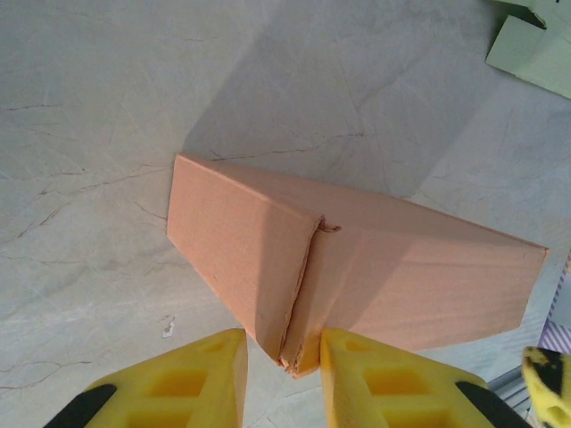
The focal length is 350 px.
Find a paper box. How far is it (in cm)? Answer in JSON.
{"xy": [302, 256], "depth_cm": 8.4}
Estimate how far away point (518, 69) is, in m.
0.290
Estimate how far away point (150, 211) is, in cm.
16.0
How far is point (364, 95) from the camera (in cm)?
21.4
